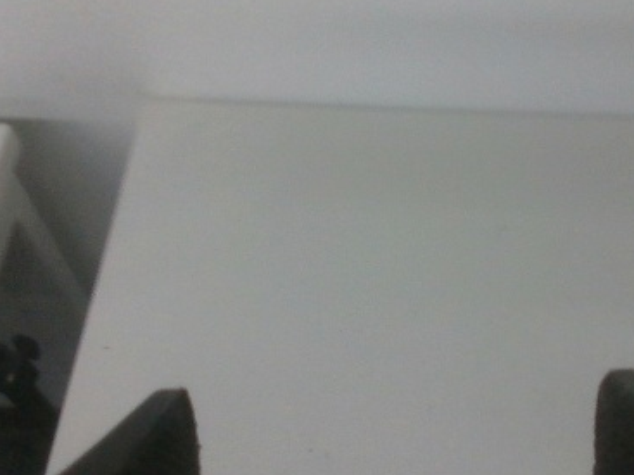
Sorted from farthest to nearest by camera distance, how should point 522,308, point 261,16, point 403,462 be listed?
point 261,16, point 522,308, point 403,462

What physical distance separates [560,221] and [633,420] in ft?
1.633

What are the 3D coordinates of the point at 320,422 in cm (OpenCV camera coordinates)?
(0.2, 11.8, 50.0)

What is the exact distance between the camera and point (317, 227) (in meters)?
0.592

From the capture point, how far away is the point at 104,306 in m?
0.564

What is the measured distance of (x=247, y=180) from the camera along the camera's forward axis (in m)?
0.623

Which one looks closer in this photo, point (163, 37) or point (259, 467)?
point (259, 467)

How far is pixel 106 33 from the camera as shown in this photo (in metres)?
0.631

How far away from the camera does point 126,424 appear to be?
0.105m

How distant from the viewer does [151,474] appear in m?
0.098

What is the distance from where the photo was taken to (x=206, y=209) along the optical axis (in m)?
0.610

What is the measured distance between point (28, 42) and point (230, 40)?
6.42 inches

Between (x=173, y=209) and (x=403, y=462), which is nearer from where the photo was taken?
(x=403, y=462)

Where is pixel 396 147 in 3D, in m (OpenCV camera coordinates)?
(0.065, -0.073, 0.632)

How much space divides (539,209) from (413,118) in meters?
0.136

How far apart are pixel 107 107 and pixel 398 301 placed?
323 millimetres

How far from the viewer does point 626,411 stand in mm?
103

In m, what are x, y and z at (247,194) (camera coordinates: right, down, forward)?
(-0.053, -0.034, 0.615)

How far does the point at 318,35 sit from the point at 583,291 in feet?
0.907

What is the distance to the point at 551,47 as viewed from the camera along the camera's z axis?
1.919 feet

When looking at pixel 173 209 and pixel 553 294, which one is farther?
pixel 173 209

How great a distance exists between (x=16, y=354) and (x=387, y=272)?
289 mm

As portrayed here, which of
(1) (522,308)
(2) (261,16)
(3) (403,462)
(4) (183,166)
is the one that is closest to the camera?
(3) (403,462)
